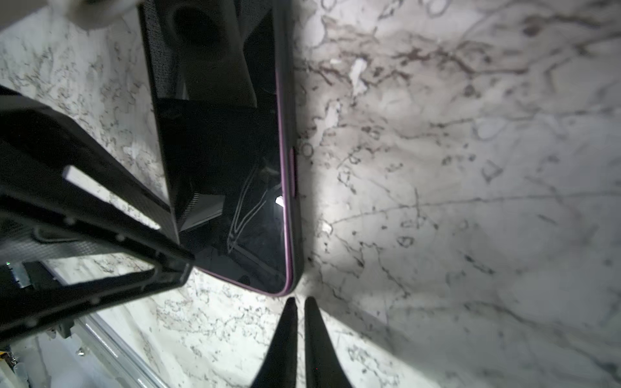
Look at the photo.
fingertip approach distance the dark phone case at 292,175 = 1.8 cm.
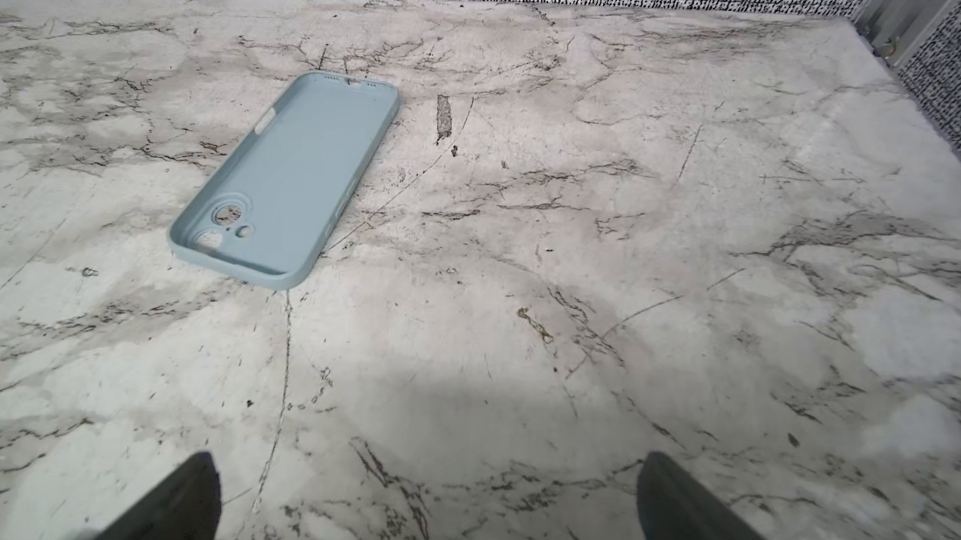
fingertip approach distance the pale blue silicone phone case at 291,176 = 17.3 cm.
